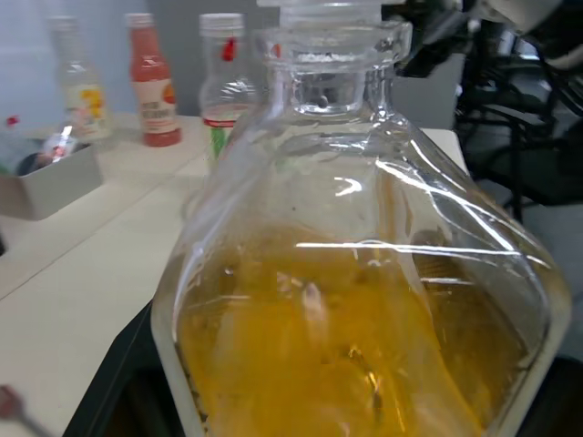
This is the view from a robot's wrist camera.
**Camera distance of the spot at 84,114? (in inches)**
21.0

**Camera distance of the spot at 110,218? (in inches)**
15.6

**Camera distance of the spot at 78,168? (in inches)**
17.0

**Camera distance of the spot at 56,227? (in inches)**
15.1

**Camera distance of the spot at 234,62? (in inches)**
13.5

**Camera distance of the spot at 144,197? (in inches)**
17.3

